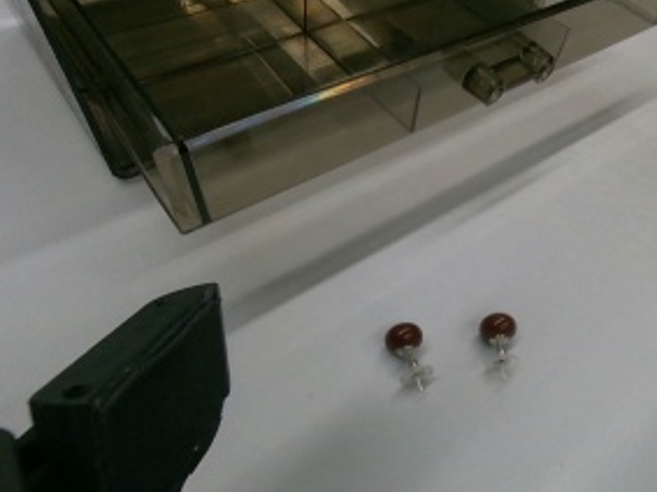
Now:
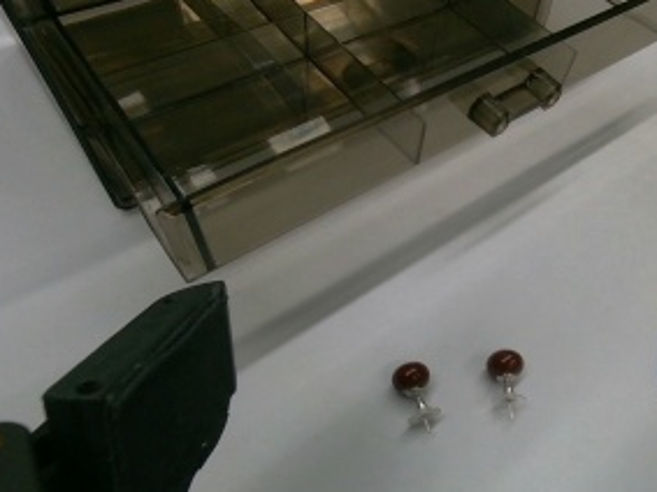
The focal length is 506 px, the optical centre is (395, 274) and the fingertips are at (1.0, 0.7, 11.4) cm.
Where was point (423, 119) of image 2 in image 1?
[418, 84]
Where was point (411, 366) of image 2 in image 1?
[404, 326]
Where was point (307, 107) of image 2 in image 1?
[305, 86]
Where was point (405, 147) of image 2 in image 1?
[400, 115]
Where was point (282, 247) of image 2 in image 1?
[278, 217]
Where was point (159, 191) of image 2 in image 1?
[155, 142]
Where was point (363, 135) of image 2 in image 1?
[357, 98]
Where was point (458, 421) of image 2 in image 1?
[451, 381]
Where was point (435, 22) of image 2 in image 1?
[432, 5]
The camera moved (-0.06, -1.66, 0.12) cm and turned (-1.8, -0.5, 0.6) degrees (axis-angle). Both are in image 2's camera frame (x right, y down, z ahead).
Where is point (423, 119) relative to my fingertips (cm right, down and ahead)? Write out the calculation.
Same point in image 1: (418, 84)
Lens distortion: small
Corrected for the turn = (418, 84) rotated by (1.8, 0.5, -0.6) degrees = (421, 65)
Disparity in y = 65 − 119 = -54 px
Pixels from centre = 65 − 274 = -209 px
Depth = (focal length × move down − pixels from centre × move ahead) ÷ disparity = (506 × (-1.66) − (-209) × 0.12) ÷ (-54) = (-839.96 − (-25.08)) ÷ (-54) = -814.88 ÷ (-54) = 15.1 cm
Right of the camera = (x − centre x) × depth ÷ focal length = (423 − 395) × 15.1 ÷ 506 = 0.8 cm
Down from the camera = (y − centre y) × depth ÷ focal length = (119 − 274) × 15.1 ÷ 506 = -4.6 cm
From the fingertips = (right, down, depth) − fingertips = (0.8, -4.6, 15.1) − (1.0, 0.7, 11.4) = (-0.2, -5.3, 3.7) cm
Between the fingers? no
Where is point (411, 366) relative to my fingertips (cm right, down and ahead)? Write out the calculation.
Same point in image 1: (404, 326)
Lens distortion: small
Corrected for the turn = (404, 326) rotated by (1.8, 0.5, -0.6) degrees = (409, 310)
Disparity in y = 310 − 366 = -56 px
Pixels from centre = 310 − 274 = 36 px
Depth = (focal length × move down − pixels from centre × move ahead) ÷ disparity = (506 × (-1.66) − 36 × 0.12) ÷ (-56) = (-839.96 − 4.32) ÷ (-56) = -844.28 ÷ (-56) = 15.1 cm
Right of the camera = (x − centre x) × depth ÷ focal length = (411 − 395) × 15.1 ÷ 506 = 0.5 cm
Down from the camera = (y − centre y) × depth ÷ focal length = (366 − 274) × 15.1 ÷ 506 = 2.7 cm
From the fingertips = (right, down, depth) − fingertips = (0.5, 2.7, 15.1) − (1.0, 0.7, 11.4) = (-0.5, 2.0, 3.7) cm
Between the fingers? no
